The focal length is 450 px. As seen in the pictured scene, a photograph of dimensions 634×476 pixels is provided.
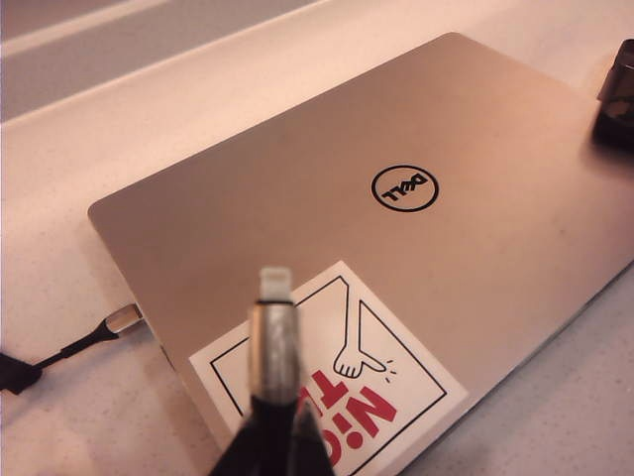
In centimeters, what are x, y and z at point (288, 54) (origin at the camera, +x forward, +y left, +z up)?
(41.7, 3.4, 17.1)

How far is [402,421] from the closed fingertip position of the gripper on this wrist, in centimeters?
10.8

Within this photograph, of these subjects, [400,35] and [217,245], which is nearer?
[217,245]

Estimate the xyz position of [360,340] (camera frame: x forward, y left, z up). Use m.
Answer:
(0.211, -0.016, -0.047)

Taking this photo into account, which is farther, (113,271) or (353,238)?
(113,271)

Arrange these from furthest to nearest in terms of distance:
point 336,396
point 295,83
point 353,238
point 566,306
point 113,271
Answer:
point 295,83, point 113,271, point 353,238, point 566,306, point 336,396

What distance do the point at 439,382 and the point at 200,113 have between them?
27.9cm

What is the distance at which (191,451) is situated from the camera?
20.4 centimetres

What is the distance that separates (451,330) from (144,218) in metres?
0.183

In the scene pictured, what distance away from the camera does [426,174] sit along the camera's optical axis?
278 mm

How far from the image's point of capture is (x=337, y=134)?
306mm

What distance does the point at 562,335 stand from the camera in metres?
0.229

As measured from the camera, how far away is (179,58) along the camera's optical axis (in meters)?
0.421

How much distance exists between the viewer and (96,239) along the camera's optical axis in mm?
286

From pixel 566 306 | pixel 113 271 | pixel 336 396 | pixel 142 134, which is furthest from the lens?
pixel 142 134

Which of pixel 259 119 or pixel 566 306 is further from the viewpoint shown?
pixel 259 119

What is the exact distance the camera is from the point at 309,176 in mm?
282

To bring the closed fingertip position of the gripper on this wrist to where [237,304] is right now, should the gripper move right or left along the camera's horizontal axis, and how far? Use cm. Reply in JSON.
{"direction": "left", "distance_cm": 3.5}

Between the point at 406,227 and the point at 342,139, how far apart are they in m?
0.086

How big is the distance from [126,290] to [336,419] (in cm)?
14.7

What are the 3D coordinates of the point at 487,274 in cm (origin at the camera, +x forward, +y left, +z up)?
(23.0, -8.3, -1.8)

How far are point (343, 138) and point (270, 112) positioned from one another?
8.7cm

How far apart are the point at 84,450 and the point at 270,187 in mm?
165

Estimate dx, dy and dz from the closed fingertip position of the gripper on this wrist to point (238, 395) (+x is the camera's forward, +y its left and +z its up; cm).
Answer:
(10.2, 2.9, -3.0)

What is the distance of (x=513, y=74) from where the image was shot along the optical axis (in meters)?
0.341

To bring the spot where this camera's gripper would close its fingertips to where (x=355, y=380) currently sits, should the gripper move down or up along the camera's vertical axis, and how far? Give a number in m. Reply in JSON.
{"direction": "down", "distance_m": 0.024}

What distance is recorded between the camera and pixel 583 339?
22.7 centimetres
